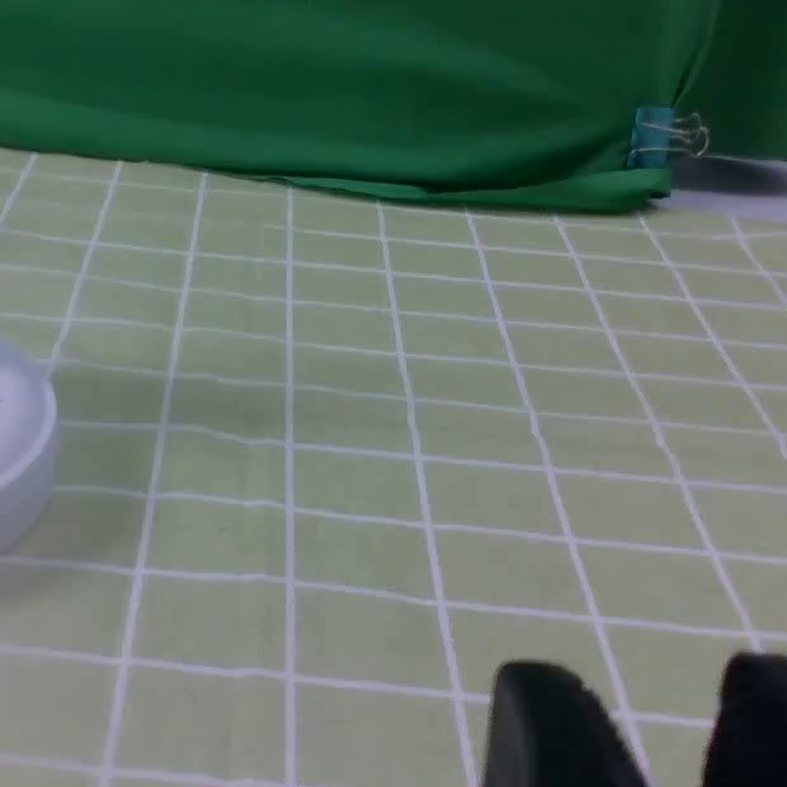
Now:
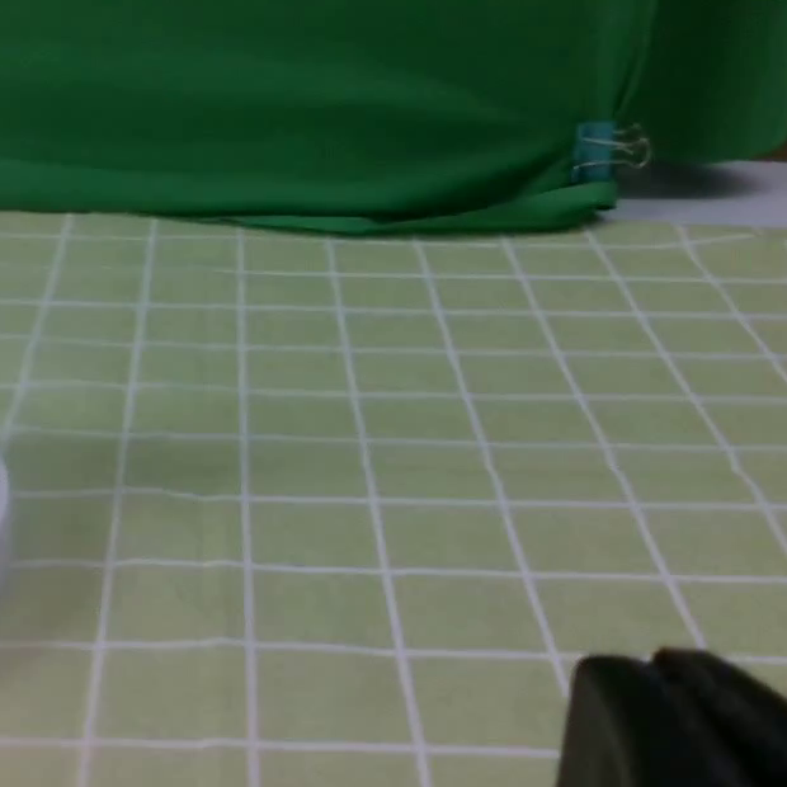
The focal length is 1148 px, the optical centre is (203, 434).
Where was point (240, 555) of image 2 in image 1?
[283, 498]
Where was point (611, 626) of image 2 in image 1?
[655, 596]
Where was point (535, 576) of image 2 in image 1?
[579, 542]
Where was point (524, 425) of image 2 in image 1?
[572, 397]
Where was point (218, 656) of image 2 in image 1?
[258, 592]
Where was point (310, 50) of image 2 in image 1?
[378, 12]
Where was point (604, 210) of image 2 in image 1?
[658, 198]
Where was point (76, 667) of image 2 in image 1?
[116, 589]
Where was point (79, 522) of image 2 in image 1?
[123, 453]
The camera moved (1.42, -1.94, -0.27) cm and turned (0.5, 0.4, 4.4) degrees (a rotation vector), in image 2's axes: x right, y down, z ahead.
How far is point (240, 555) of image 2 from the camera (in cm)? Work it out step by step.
Same point in image 1: (283, 498)
Lens distortion: small
With the camera's turn undone = (283, 498) rotated by (-0.5, -0.4, -4.4) degrees = (280, 502)
Disparity in y = 502 - 555 = -53 px
Pixels from centre = 502 - 434 = 68 px
Depth = (focal length * move down - pixels from centre * move ahead) / disparity = (1148 * (-1.94) - 68 * (-0.27)) / (-53) = (-2227.12 - (-18.36)) / (-53) = -2208.76 / (-53) = 41.7 cm
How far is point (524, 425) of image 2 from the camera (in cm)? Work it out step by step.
Same point in image 1: (572, 397)
Lens distortion: small
With the camera's turn undone = (572, 397) rotated by (-0.5, -0.4, -4.4) degrees = (560, 379)
Disparity in y = 379 - 425 = -46 px
Pixels from centre = 379 - 434 = -55 px
Depth = (focal length * move down - pixels from centre * move ahead) / disparity = (1148 * (-1.94) - (-55) * (-0.27)) / (-46) = (-2227.12 - 14.85) / (-46) = -2241.97 / (-46) = 48.7 cm
